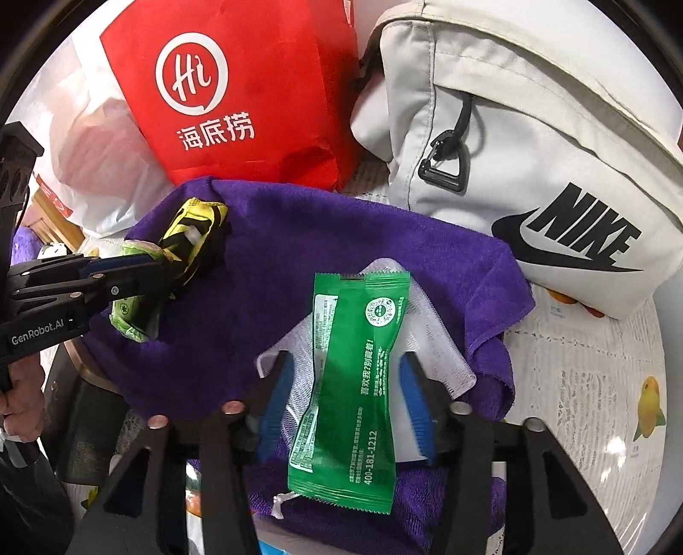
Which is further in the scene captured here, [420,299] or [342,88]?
[342,88]

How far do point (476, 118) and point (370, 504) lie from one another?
21.1 cm

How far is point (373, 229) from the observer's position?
0.19 meters

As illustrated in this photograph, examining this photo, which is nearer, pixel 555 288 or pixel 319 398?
pixel 319 398

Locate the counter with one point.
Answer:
(598,384)

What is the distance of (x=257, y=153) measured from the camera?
20.4cm

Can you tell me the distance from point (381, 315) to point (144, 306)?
0.594ft

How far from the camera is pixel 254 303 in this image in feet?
0.62

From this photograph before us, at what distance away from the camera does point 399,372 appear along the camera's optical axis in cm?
11.3

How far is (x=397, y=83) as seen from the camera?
0.13m

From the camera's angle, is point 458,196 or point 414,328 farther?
point 458,196

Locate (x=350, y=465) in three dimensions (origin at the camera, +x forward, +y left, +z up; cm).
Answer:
(10.2, -0.2, -8.1)

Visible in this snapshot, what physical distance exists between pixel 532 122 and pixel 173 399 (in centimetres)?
29.5

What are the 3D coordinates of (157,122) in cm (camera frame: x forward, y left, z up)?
(17.7, 19.7, 17.5)

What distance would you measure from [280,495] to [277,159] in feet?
0.81

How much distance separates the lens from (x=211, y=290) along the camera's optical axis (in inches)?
7.70

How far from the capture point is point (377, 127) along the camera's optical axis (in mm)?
175

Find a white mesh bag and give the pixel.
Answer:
(431, 342)

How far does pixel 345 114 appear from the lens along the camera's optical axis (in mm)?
190
